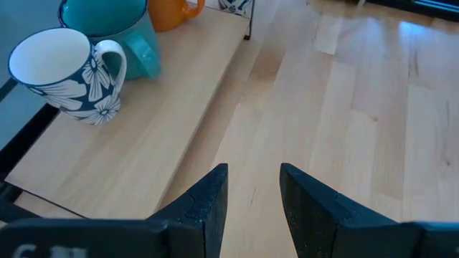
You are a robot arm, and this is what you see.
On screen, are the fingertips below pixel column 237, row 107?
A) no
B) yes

B

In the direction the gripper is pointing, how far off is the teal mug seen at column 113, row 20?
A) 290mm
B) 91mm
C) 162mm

A

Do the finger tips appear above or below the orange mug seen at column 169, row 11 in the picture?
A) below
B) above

A

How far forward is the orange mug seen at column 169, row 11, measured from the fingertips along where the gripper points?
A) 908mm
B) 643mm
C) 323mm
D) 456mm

C

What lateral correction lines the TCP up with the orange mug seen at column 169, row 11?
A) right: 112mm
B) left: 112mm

B

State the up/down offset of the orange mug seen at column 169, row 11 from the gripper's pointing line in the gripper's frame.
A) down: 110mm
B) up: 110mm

B

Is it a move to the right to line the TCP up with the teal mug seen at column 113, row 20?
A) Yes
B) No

B

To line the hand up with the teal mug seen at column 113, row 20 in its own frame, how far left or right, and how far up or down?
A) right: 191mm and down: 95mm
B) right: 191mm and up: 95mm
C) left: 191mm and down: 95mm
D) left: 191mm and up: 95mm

D

